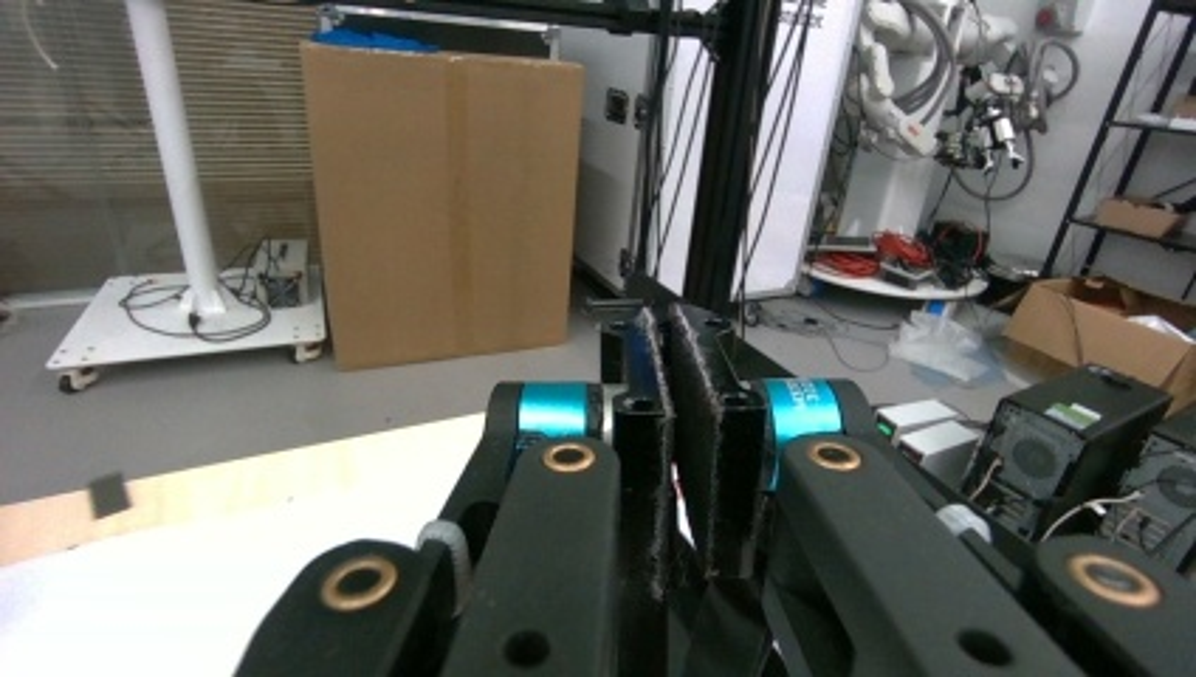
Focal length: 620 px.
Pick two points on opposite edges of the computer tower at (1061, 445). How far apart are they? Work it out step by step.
Physical span ≈ 30.6 cm
Opposite edges: (1000, 408), (1118, 479)
Span in the image = √((1118 − 1000)² + (479 − 408)²) = 138 px
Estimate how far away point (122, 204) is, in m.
2.004
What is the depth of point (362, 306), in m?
1.780
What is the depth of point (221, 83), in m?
1.968
